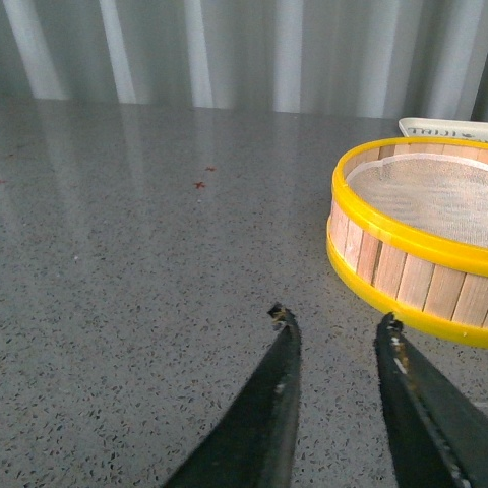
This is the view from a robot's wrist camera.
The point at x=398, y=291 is 0.023 meters above the table.
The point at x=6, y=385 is 0.000 meters above the table.
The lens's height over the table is 0.177 meters.
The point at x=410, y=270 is 0.041 meters above the table.
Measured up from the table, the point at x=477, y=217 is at 0.030 meters.
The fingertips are 0.106 meters off the table.
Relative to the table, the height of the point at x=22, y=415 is 0.000 meters.
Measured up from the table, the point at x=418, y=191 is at 0.031 meters.
